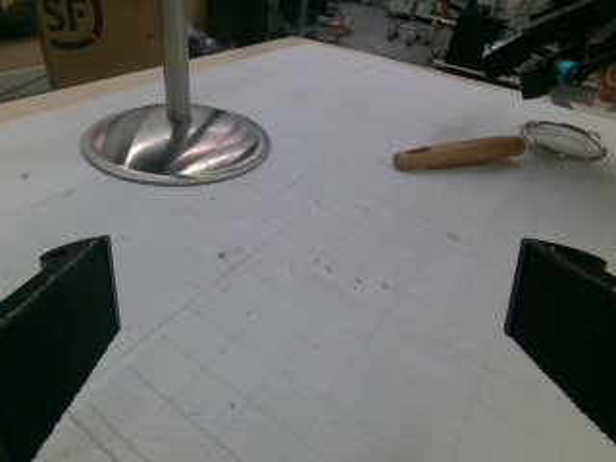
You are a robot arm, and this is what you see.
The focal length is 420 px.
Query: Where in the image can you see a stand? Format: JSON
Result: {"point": [176, 139]}
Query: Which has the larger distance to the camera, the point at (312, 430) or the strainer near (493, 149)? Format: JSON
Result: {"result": "strainer near (493, 149)"}
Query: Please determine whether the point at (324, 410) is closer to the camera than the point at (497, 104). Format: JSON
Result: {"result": true}
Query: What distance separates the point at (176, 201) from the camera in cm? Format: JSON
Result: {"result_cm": 26.5}
